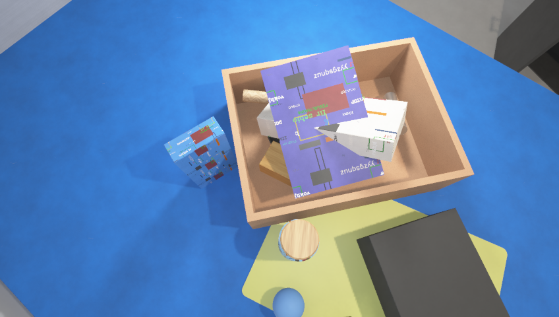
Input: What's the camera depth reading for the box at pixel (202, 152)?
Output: 48.1 cm
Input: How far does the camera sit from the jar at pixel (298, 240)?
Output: 45.6 cm
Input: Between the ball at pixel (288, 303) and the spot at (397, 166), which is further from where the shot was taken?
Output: the spot at (397, 166)
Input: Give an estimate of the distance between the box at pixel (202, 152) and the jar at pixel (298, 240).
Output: 20.9 cm
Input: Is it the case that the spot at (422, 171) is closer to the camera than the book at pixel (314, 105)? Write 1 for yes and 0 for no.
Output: 0
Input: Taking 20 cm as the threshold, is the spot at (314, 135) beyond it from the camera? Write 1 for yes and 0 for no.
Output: 1
